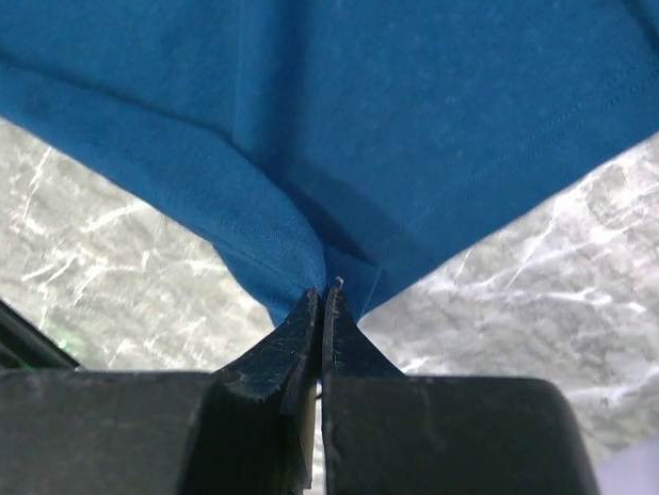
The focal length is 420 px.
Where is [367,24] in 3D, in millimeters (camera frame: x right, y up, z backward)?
(15, 86, -160)

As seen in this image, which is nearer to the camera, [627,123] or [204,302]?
[627,123]

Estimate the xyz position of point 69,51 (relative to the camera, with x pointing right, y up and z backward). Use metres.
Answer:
(-0.114, 0.086, -0.184)

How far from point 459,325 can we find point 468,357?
0.74 inches

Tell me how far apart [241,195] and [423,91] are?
0.289 feet

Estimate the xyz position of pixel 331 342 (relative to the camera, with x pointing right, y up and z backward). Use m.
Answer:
(0.000, -0.022, -0.095)

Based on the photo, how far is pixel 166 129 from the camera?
0.19 metres

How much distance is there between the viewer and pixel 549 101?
0.16m

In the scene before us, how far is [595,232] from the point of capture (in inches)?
6.79

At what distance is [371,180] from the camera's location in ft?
0.59

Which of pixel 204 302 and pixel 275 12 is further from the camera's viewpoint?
pixel 204 302

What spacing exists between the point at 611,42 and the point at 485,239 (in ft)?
0.28

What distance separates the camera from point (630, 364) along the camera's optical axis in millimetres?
190

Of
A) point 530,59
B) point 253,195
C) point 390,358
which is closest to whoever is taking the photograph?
point 530,59

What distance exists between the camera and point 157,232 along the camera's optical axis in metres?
0.21

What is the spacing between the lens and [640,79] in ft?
0.49

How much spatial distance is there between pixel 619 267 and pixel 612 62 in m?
0.08

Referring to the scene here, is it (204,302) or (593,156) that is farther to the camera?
(204,302)

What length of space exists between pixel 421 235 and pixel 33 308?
224mm

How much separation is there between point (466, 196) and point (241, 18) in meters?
0.12

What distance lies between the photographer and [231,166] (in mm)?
185

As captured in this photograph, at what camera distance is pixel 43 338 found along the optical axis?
251 millimetres

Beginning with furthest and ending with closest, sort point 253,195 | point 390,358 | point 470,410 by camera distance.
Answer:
point 390,358 → point 253,195 → point 470,410
